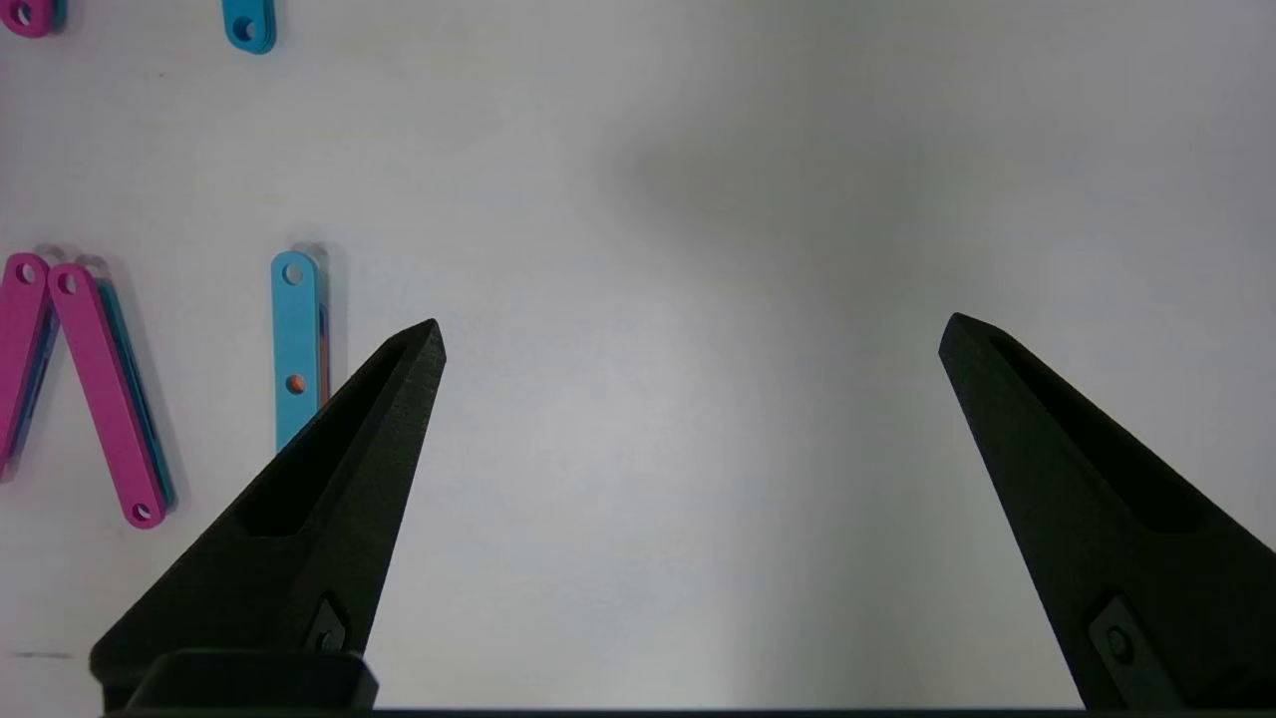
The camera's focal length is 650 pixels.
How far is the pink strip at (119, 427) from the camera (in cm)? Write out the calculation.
Real span ≈ 12.9 cm
Opposite edges: (65, 264), (152, 526)
Apparent span = √((152 - 65)² + (526 - 264)²) = 276 px
Depth = focal length × real span / apparent span = 650 × 12.9 / 276 = 30.4 cm
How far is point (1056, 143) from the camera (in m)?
0.262
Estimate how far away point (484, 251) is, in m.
0.288
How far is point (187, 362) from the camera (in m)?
0.308
